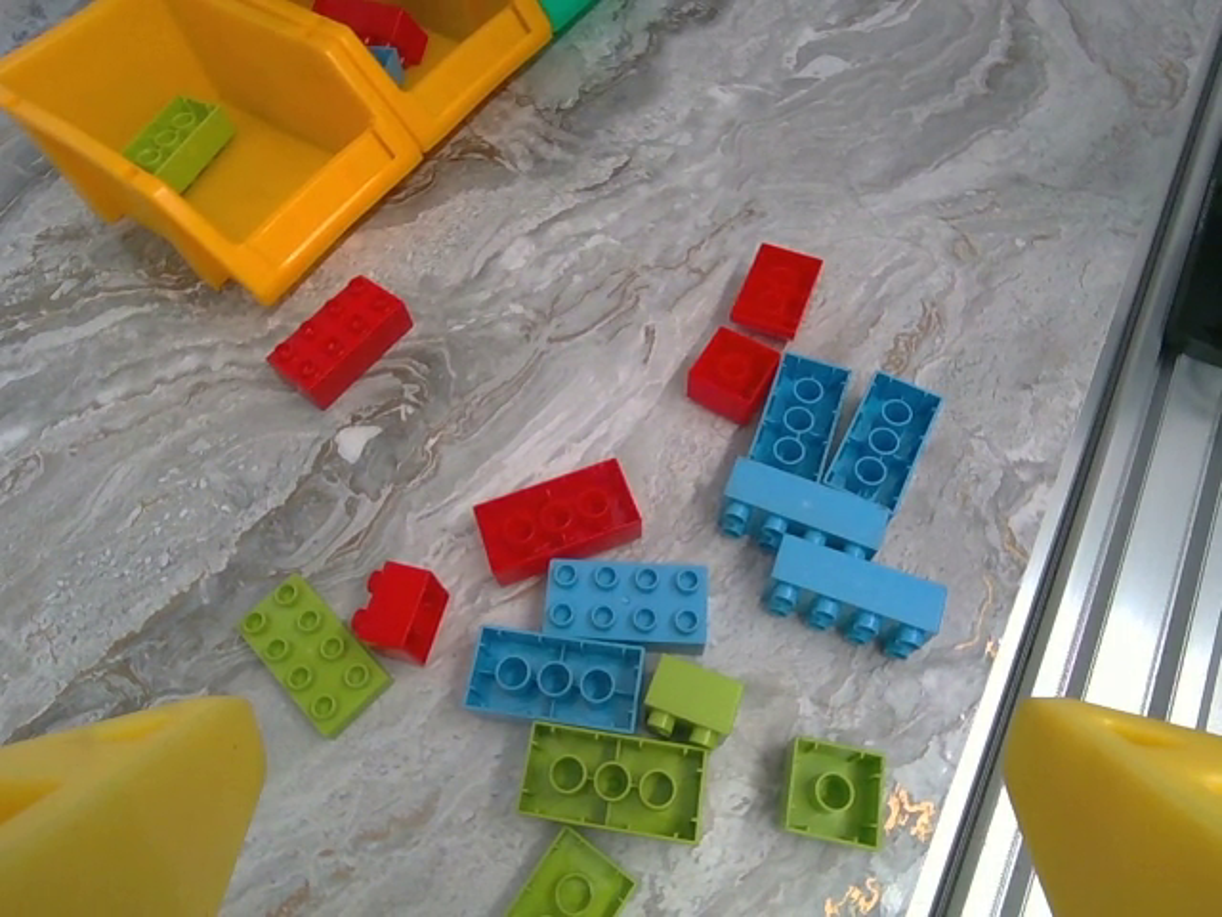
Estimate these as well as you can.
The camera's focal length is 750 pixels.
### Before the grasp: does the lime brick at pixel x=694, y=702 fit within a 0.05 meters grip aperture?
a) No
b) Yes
b) Yes

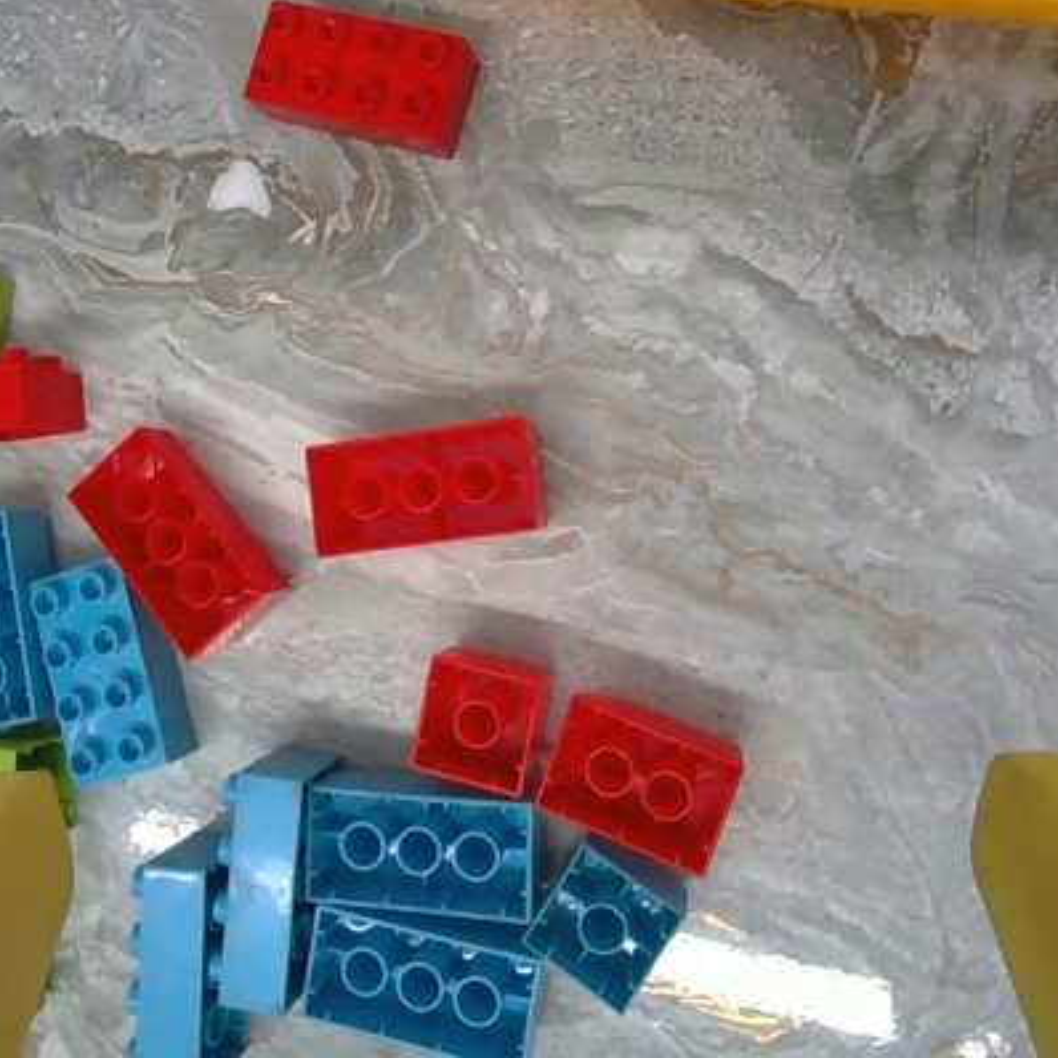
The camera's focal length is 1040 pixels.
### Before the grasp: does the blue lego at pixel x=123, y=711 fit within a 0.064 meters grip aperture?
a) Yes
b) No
a) Yes

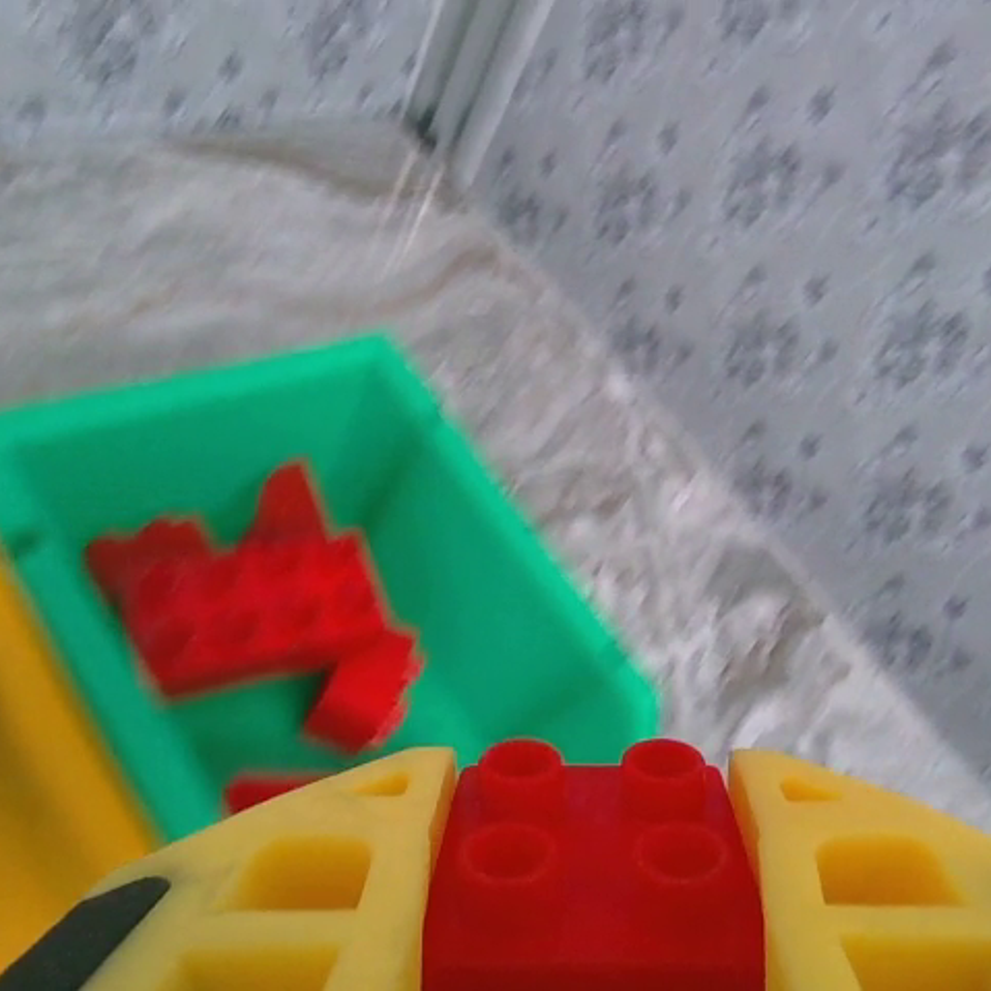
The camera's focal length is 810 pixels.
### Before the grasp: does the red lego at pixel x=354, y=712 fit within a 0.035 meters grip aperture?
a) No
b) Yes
b) Yes

